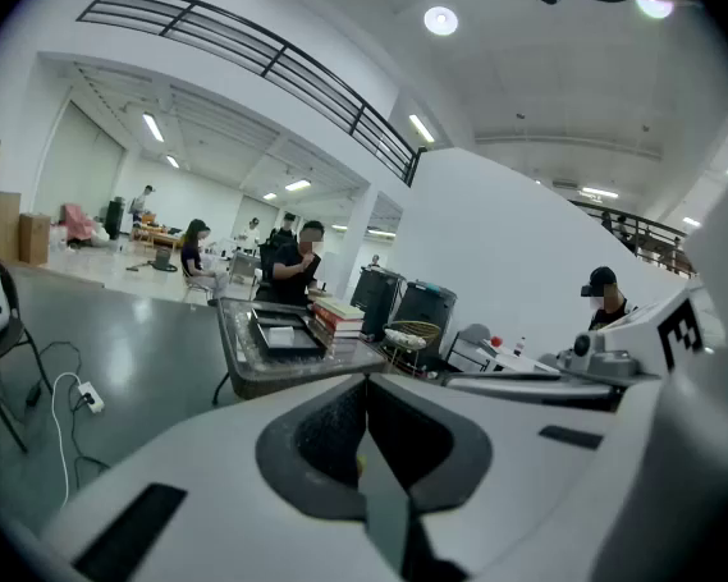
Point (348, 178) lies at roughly 3.334 m from the camera.
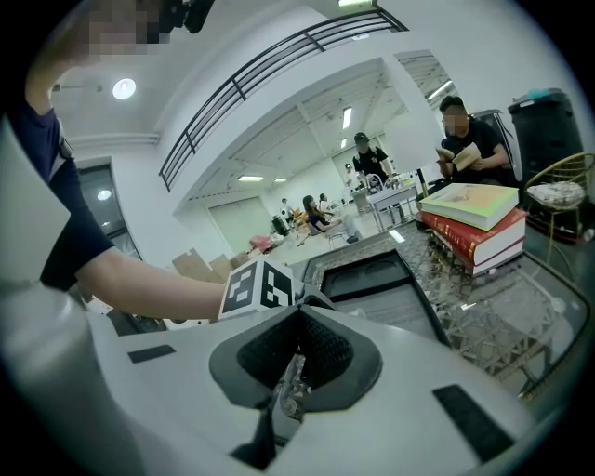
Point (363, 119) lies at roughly 3.240 m from the camera.
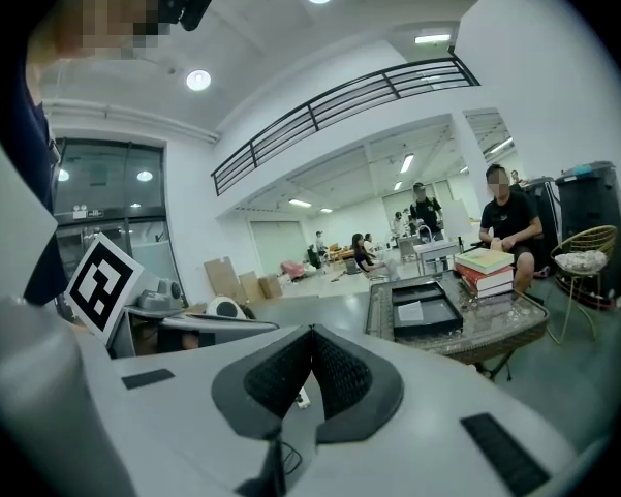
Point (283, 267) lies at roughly 5.560 m from the camera.
